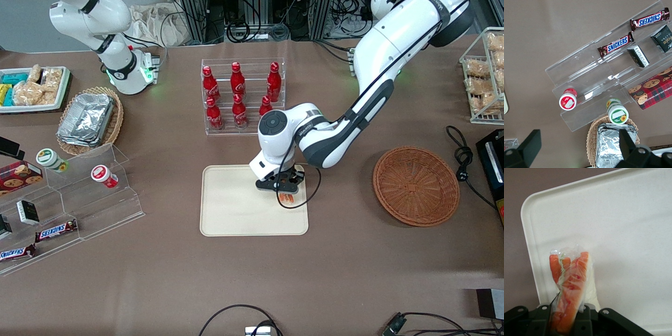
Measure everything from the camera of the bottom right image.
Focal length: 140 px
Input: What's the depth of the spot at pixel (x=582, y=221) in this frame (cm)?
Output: Somewhere near 22.5 cm.
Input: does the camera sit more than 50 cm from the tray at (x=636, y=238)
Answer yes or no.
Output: No.
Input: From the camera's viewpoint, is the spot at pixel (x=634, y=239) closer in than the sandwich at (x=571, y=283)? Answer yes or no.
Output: No.
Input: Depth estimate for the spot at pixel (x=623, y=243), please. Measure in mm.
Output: It's about 220 mm away.
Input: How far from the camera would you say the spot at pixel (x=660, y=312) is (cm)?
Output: I'd estimate 22.2 cm.
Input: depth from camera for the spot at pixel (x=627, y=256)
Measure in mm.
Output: Roughly 221 mm.
